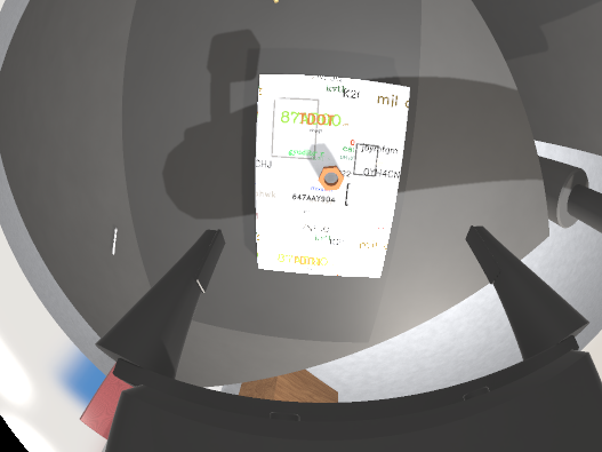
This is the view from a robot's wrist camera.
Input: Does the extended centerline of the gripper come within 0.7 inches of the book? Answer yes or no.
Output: No.
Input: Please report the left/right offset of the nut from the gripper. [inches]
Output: left by 0.2
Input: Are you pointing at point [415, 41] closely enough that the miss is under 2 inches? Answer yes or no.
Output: No.
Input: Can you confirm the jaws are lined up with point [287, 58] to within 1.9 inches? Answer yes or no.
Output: No.
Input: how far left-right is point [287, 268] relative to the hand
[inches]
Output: left by 2.0
